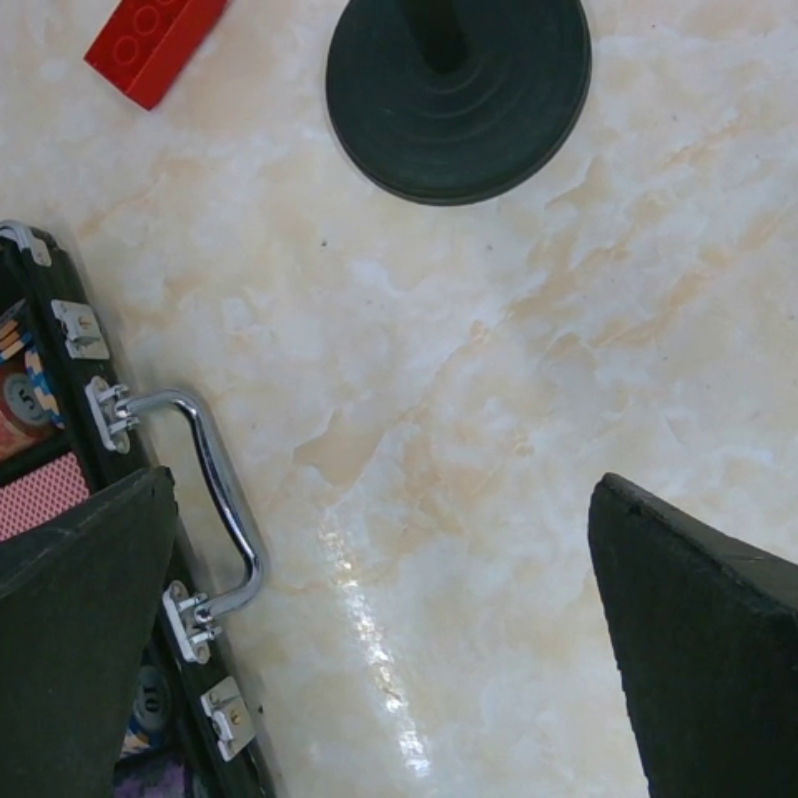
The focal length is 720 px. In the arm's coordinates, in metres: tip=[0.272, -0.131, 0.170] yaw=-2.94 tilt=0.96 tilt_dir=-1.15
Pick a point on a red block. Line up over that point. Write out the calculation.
Red block: at (148, 40)
Spot straight below the gripper: (482, 468)
Offset right in the image ~ -0.145 m
Offset up in the image ~ 0.190 m
Image right, in the arm's axes = (cos(yaw), sin(yaw)) = (cos(-2.94), sin(-2.94)) = (-0.980, -0.200)
Image up, in the arm's axes = (-sin(yaw), cos(yaw)) = (0.200, -0.980)
Move = offset right * image right + offset up * image up = -0.145 * (-0.980, -0.200) + 0.190 * (0.200, -0.980) = (0.180, -0.157) m
New position = tip + move = (0.272, -0.131) + (0.180, -0.157) = (0.452, -0.288) m
Distance to move = sqrt(0.180**2 + (-0.157)**2) = 0.239 m
Lined up before the move (within 0.02 m)? 0.239 >= 0.02, so no
